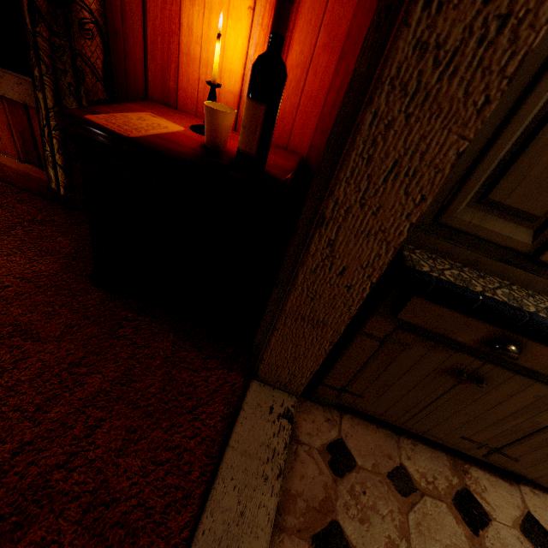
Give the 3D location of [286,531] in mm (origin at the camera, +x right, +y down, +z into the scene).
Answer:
(41, 841, 896)

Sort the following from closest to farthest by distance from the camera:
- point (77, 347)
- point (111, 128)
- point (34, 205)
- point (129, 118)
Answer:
point (111, 128), point (129, 118), point (77, 347), point (34, 205)

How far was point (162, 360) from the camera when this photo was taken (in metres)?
1.22

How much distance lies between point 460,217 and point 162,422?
1.23 m

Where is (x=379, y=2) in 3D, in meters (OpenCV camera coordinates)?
(0.22, -0.57, 0.58)

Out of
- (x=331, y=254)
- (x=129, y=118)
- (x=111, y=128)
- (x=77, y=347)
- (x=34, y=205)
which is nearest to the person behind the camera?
(x=331, y=254)

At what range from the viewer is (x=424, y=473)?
115 centimetres

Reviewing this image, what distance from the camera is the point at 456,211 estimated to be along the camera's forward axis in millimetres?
784

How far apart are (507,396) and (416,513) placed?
1.83ft

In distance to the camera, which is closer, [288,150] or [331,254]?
[331,254]

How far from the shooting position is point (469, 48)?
48cm

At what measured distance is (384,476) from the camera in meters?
1.10

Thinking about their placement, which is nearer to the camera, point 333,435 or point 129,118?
point 129,118

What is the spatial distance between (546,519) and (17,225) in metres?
2.97

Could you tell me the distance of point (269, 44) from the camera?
75 centimetres

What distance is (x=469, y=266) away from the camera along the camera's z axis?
0.86 meters

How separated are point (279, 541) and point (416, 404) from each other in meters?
0.67

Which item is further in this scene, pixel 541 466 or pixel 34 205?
pixel 34 205

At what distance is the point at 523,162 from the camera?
2.23ft

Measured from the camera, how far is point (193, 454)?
99cm

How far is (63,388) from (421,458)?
1495mm

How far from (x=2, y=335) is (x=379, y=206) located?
1.50 meters

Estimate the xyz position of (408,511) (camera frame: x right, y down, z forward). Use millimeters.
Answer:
(507, 893, 1030)
